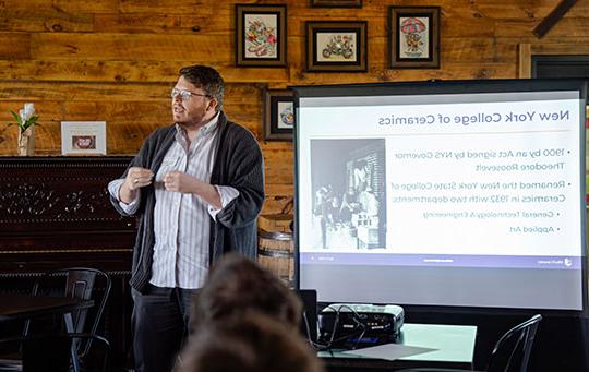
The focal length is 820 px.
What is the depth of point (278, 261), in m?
3.902
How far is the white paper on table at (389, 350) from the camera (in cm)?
225.8
